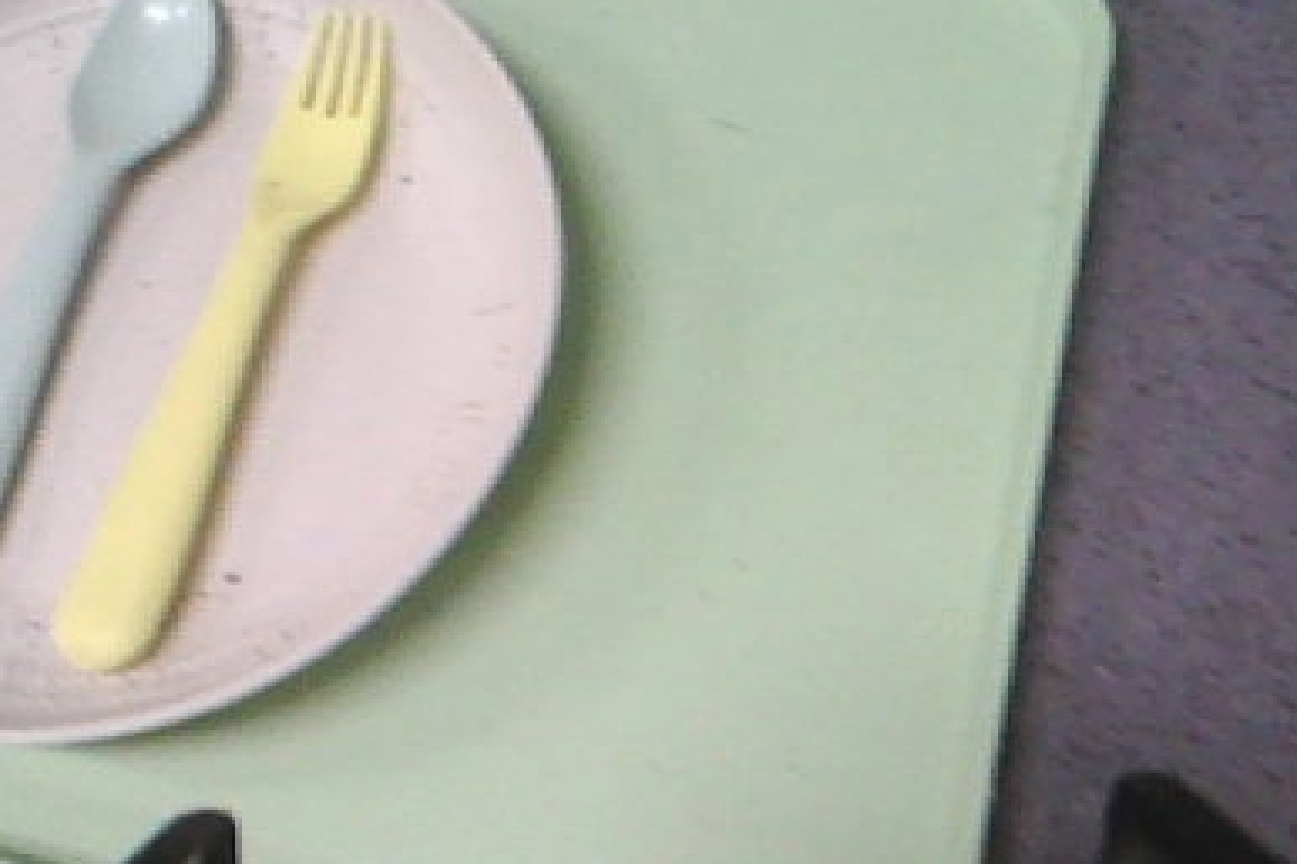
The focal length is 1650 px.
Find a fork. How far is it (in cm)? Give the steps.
Position in the image: (324, 136)
Opposite edges: (87, 666), (381, 20)
Apparent size = √((381 - 87)² + (666 - 20)²) = 710 px
True size ≈ 16.2 cm
Distance from the camera = focal length · true size / apparent size = 1650 · 16.2 / 710 = 37.6 cm
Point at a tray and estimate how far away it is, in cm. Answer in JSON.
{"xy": [646, 788], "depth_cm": 32.4}
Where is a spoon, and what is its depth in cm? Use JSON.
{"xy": [146, 82], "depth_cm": 38.6}
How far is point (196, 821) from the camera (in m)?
0.11
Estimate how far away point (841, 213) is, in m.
0.38
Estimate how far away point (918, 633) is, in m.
0.33
